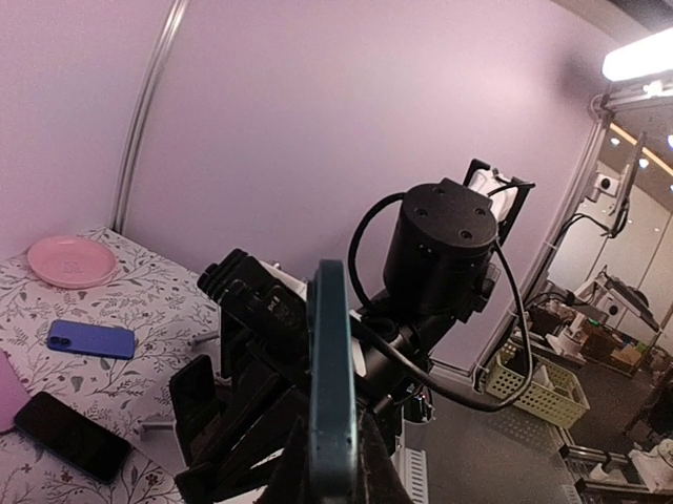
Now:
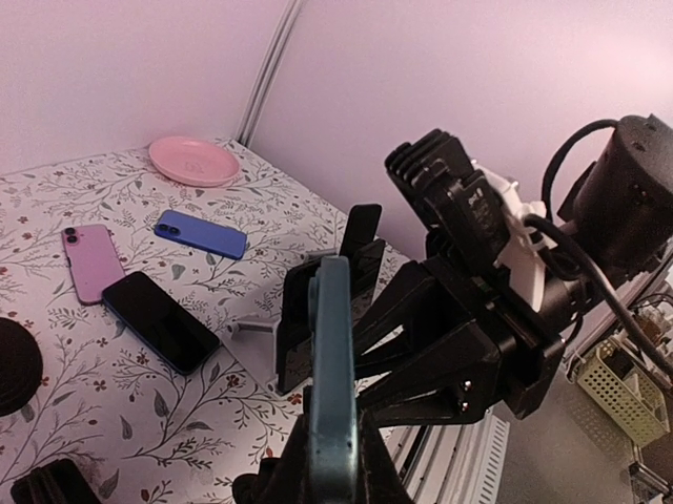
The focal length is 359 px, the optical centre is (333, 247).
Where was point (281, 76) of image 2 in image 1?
[143, 158]
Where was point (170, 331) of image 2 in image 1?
[84, 445]
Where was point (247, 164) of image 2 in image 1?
[124, 253]
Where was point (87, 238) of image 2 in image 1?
out of view
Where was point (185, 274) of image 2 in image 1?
[85, 384]
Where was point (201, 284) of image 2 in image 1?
[101, 391]
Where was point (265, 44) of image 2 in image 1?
[125, 128]
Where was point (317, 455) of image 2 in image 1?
on the gripper
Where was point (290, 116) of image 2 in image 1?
[158, 197]
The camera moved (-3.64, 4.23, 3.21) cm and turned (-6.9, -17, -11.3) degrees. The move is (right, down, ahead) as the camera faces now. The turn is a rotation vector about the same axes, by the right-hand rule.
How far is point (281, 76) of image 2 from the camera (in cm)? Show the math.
Match in image 1: (143, 158)
Lens distortion: too large to triangulate
Depth by eye ≈ 84.7 cm
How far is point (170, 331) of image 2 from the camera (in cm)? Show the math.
Match in image 1: (84, 445)
Lens distortion: too large to triangulate
Depth by eye ≈ 37.2 cm
